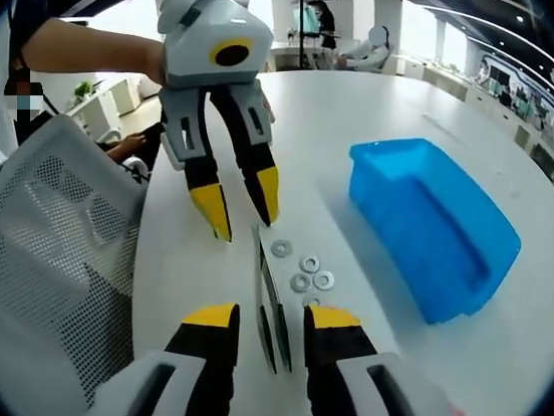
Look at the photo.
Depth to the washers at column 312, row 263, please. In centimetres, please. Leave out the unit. 16.1
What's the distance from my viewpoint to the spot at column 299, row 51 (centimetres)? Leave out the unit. 175.5
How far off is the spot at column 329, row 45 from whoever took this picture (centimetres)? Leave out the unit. 176.9
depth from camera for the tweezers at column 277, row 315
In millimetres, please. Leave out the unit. 133
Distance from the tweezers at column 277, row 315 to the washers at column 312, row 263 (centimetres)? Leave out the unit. 4.9
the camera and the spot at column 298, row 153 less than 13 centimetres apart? No.
